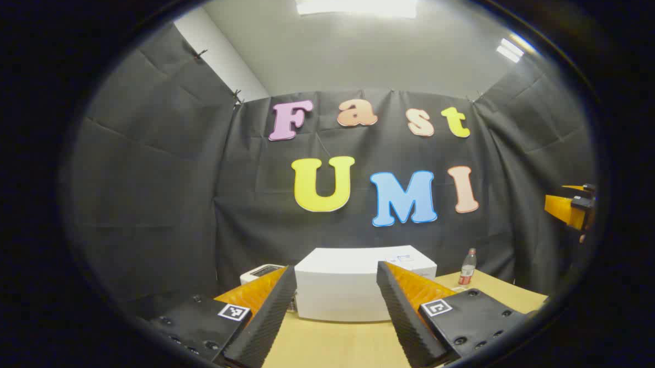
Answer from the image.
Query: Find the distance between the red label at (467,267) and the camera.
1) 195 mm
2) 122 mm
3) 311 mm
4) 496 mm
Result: 4
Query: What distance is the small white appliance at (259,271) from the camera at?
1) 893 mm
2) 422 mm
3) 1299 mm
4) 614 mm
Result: 4
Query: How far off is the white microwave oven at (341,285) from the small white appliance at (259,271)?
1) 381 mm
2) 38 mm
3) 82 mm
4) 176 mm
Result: 1
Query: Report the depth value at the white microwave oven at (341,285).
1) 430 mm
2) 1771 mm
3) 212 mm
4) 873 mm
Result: 1
